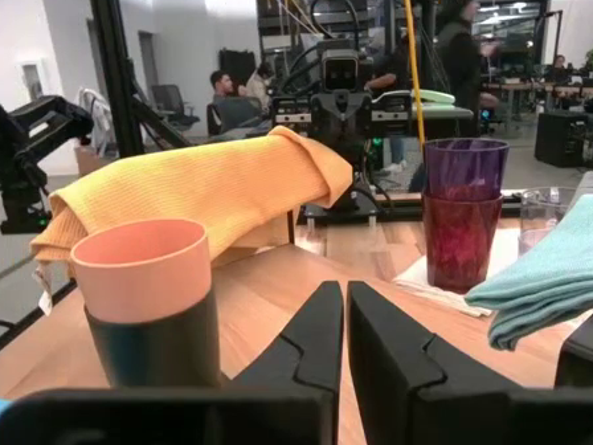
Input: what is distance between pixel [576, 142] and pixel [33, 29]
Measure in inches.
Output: I'd say 258.2 in.
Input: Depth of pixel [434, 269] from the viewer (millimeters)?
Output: Estimated at 525 mm.
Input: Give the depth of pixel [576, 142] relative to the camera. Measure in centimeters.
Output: Close to 493.6 cm.
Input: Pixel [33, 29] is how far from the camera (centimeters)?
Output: Looks like 506.3 cm.
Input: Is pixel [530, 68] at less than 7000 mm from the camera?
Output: Yes.
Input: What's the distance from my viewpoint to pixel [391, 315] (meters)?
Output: It's 0.083 m away.
